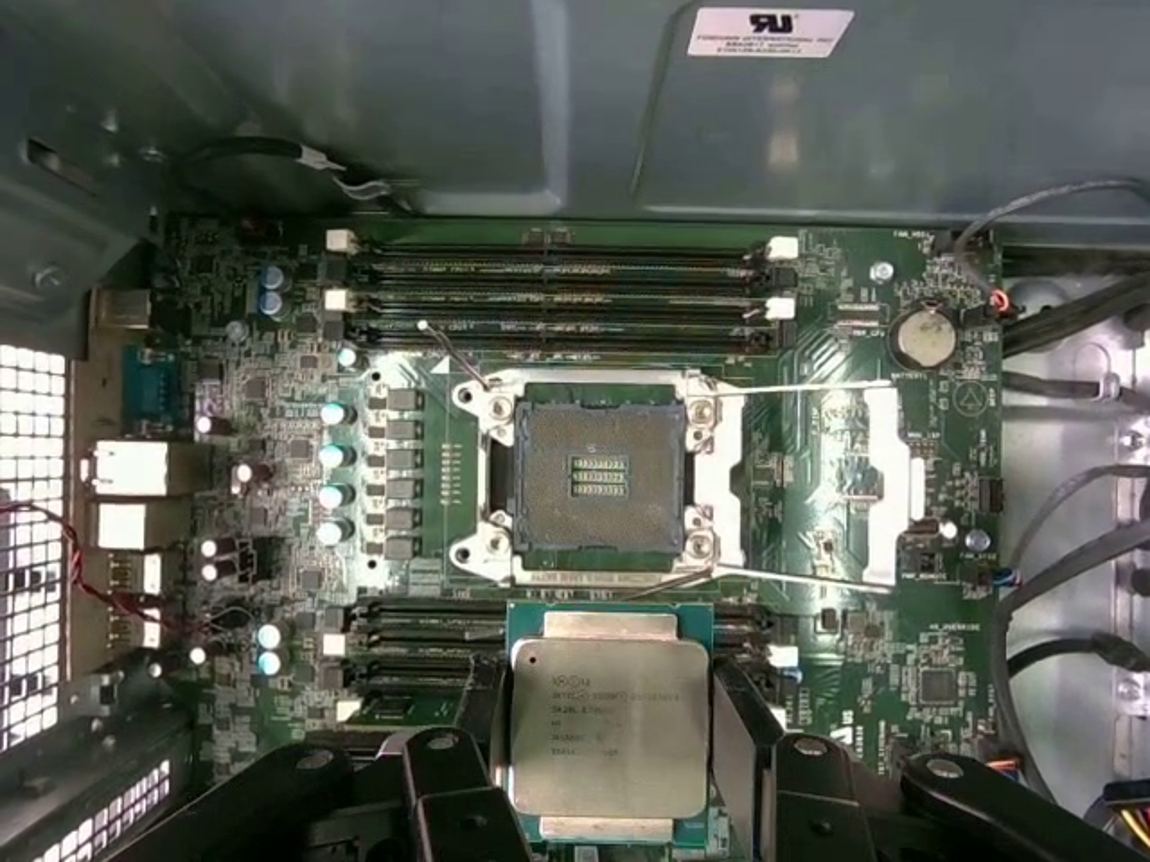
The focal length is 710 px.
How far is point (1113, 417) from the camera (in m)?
0.27
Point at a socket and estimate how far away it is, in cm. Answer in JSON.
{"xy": [597, 471], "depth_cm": 24.9}
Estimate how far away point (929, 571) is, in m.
0.25
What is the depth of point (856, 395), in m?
0.25
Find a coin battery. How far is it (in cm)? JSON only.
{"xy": [926, 334], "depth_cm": 24.7}
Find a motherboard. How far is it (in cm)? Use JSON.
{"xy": [845, 629], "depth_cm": 25.1}
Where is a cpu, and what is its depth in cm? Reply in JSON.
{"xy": [610, 721], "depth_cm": 15.0}
